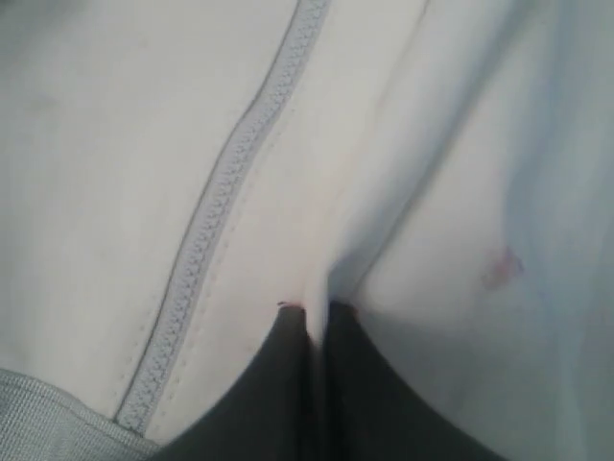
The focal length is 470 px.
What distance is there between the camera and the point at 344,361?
88 millimetres

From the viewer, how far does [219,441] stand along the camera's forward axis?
6.4 centimetres

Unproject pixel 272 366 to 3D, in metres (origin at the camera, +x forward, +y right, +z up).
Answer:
(0.086, -0.006, -0.029)

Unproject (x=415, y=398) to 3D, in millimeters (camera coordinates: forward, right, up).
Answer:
(77, 18, -30)

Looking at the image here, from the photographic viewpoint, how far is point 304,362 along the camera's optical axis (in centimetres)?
9.4

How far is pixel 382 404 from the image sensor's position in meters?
0.074

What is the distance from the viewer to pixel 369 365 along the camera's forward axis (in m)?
0.087

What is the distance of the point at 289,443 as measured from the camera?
6.4 cm

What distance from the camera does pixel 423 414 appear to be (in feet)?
0.235

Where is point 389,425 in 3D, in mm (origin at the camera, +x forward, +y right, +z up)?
(68, 12, -31)

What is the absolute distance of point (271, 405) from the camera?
74 mm

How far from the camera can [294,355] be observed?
0.090 meters
